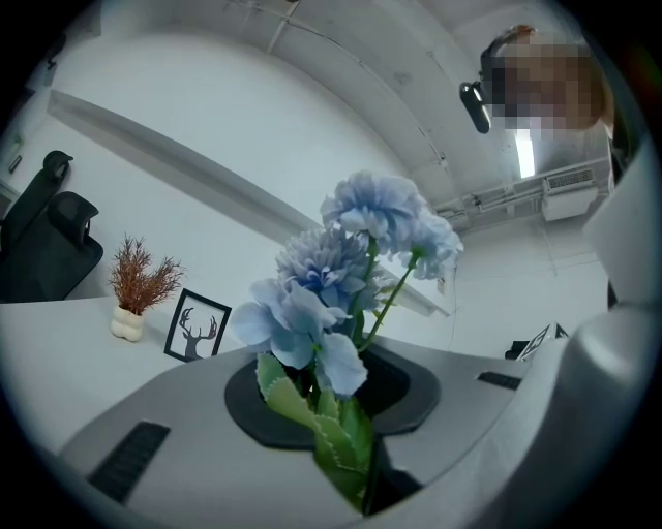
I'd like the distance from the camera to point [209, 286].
62.6 cm

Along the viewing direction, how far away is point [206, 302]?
36.7 cm

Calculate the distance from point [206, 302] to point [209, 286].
33.8 cm

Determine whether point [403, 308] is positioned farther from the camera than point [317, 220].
Yep

